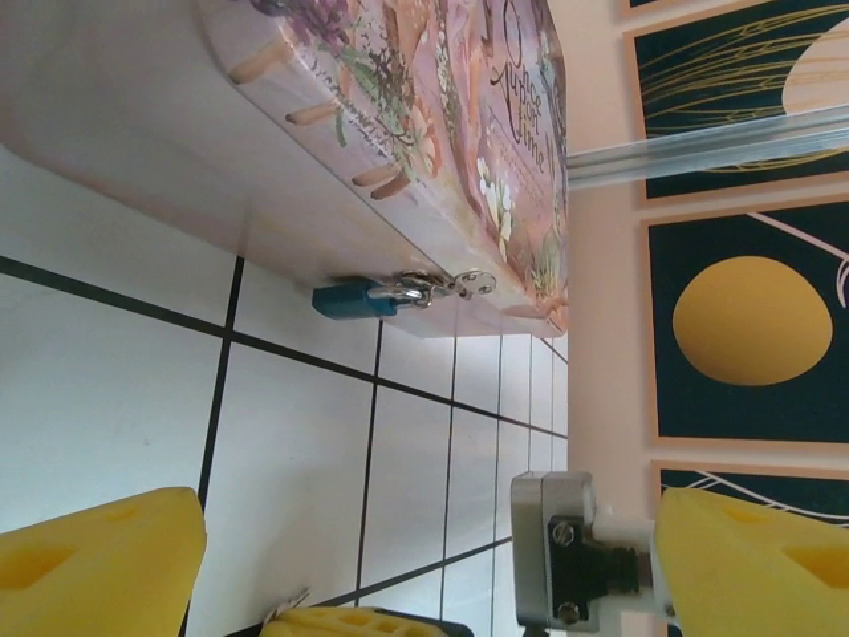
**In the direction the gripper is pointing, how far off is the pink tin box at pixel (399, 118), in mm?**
55 millimeters

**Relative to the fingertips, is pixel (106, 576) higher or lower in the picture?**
lower

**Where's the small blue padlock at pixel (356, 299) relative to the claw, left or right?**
left

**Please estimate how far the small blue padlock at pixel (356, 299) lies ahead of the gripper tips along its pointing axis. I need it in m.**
0.111 meters

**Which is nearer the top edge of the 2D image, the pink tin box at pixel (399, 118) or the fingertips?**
the pink tin box at pixel (399, 118)

